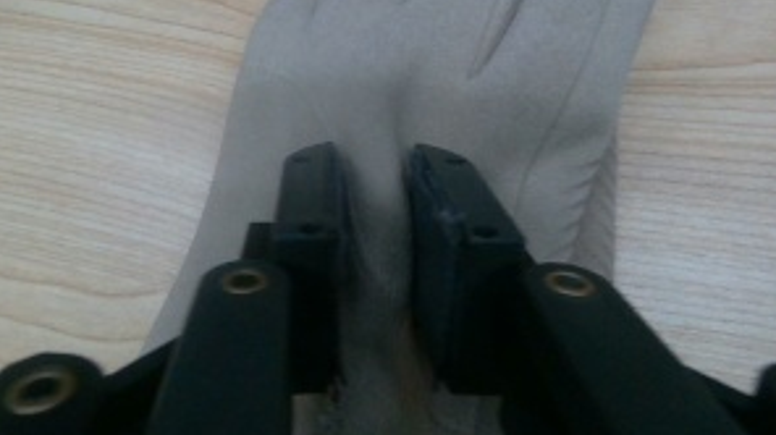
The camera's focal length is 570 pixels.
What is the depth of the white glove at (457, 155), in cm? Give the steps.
True size ≈ 8.8 cm
Edges: (236, 81), (612, 207)
Apparent size = √((612 - 236)² + (207 - 81)²) = 397 px
Depth = focal length · true size / apparent size = 570 · 8.8 / 397 = 12.6 cm
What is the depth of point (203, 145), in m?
0.147
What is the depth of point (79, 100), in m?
0.158
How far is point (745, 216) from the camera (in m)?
0.122
